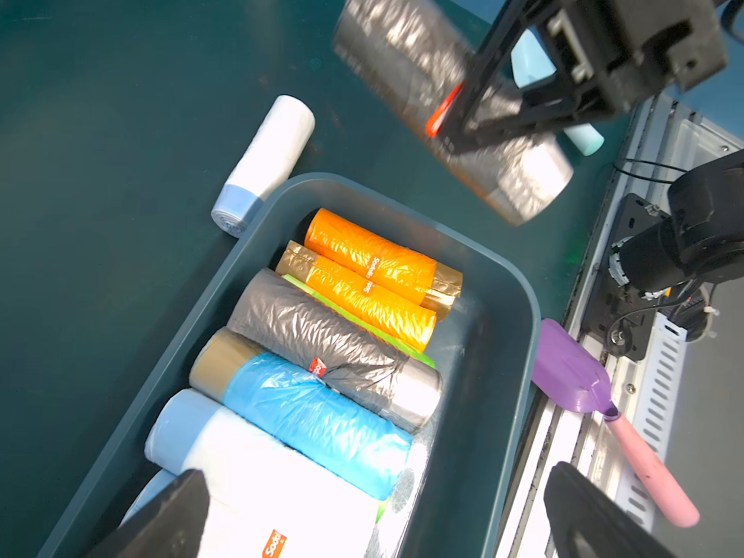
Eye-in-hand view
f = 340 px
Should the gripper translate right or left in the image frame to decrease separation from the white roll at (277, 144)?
left

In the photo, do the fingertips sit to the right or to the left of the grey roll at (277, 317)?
right

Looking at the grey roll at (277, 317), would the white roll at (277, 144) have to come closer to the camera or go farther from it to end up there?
closer

